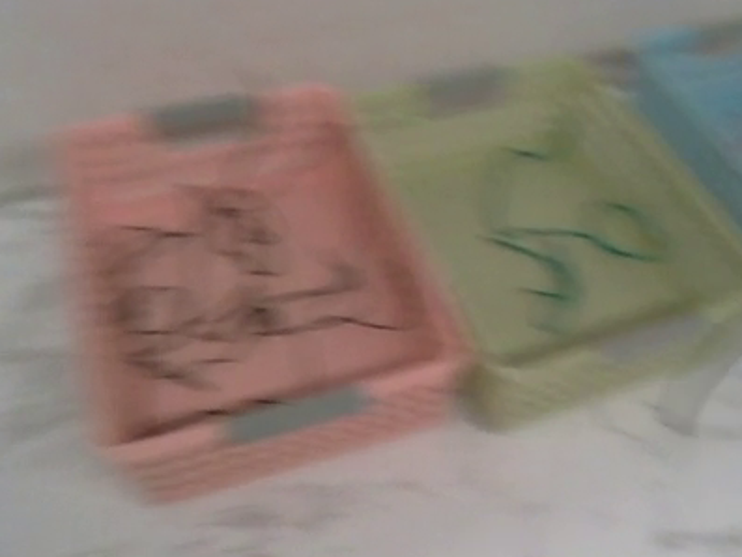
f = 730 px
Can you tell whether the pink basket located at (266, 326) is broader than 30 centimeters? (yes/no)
no
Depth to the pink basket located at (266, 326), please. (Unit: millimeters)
528 millimeters
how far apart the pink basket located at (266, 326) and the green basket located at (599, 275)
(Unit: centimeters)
26 centimeters
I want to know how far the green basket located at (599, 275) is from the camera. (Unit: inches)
23 inches
